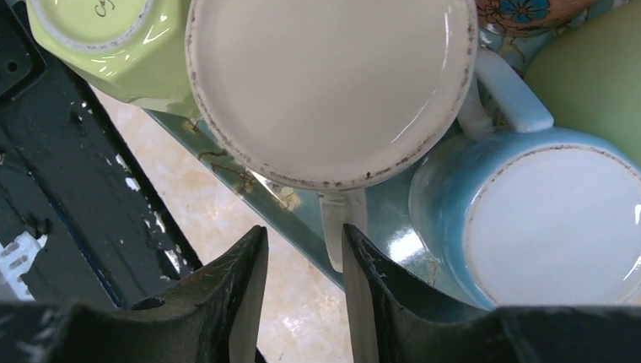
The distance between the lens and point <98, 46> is 4.9 inches.
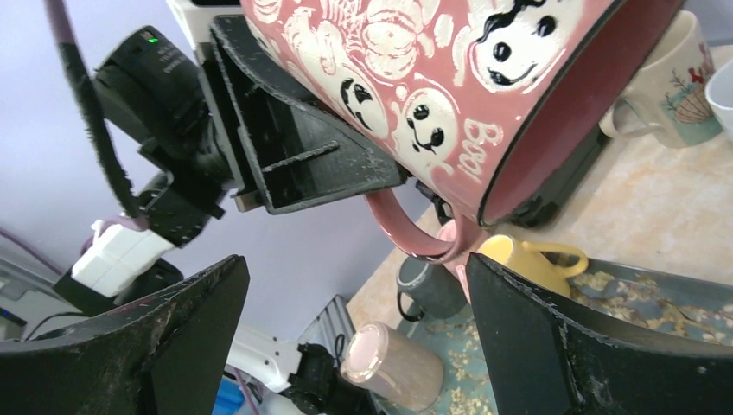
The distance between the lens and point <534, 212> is 20.6 inches.
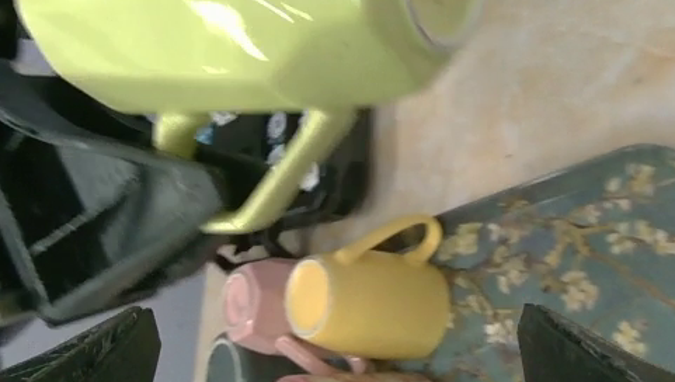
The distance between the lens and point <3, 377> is 3.8 inches.
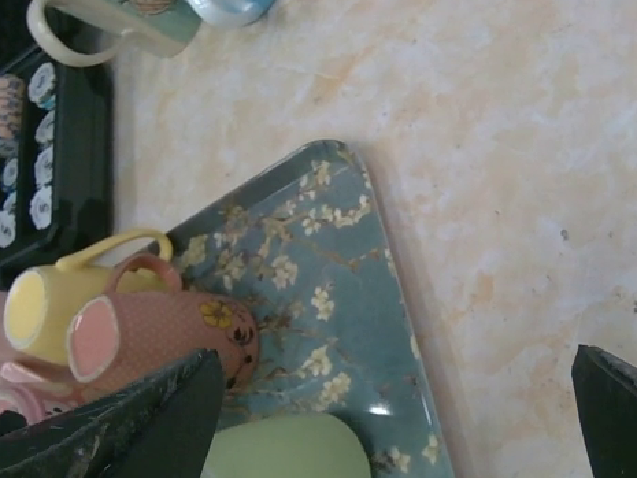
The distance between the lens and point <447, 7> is 16.0 inches.
